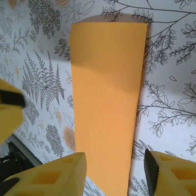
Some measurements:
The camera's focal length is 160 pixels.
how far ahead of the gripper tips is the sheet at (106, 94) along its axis approximately 3.1 in
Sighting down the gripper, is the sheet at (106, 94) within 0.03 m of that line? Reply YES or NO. YES
